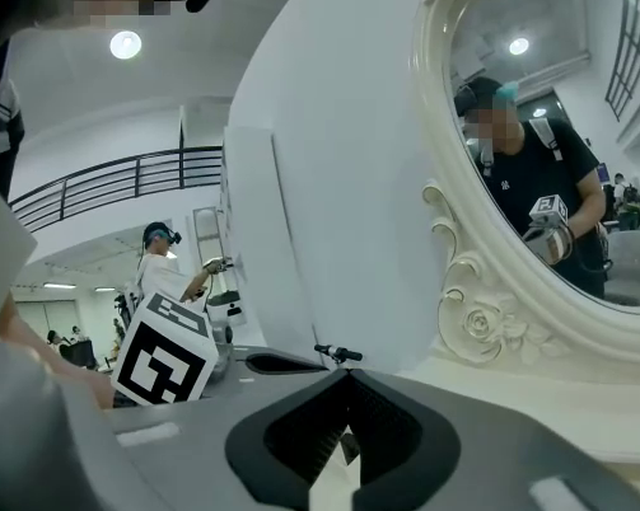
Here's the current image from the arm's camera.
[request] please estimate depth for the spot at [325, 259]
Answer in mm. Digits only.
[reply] 711
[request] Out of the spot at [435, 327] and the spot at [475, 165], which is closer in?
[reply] spot at [475, 165]
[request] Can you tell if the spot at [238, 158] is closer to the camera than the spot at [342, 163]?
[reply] no
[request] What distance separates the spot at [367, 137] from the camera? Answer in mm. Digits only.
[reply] 441
